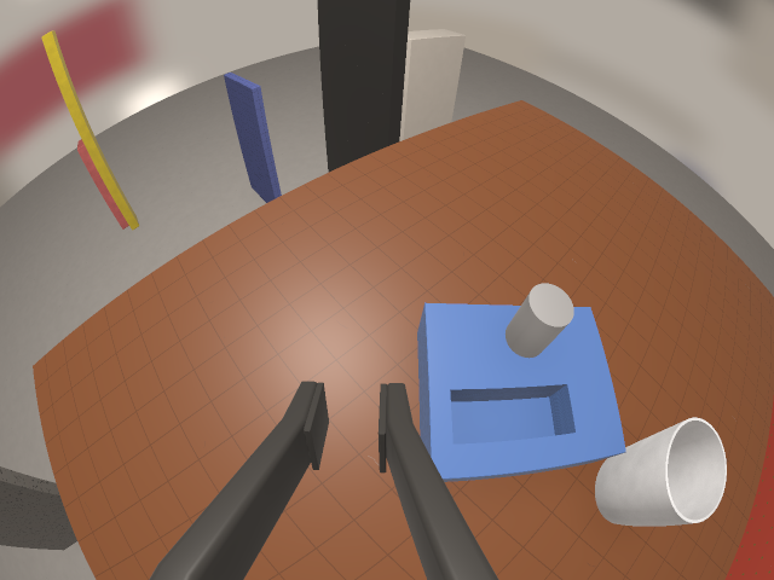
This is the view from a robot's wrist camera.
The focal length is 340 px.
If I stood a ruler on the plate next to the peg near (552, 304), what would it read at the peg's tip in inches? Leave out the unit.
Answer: 2.1
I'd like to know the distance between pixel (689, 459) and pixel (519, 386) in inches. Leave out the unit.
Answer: 7.9
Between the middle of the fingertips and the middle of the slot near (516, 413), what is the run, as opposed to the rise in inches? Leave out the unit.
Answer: 4.7
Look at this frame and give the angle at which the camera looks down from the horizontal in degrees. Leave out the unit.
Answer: 55
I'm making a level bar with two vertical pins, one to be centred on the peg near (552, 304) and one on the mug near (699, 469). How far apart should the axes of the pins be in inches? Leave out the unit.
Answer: 7.6
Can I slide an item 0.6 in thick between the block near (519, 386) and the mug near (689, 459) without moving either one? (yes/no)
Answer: no
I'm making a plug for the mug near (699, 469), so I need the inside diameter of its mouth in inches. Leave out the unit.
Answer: 3.3
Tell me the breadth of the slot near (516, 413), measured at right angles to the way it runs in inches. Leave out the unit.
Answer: 1.7
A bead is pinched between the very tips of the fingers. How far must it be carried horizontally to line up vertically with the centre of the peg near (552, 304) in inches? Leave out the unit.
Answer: 6.4
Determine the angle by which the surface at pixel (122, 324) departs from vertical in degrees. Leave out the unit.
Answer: 90
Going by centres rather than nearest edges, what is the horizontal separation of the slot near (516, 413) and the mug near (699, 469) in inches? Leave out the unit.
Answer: 6.5
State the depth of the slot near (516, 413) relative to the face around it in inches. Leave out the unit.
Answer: 1.4
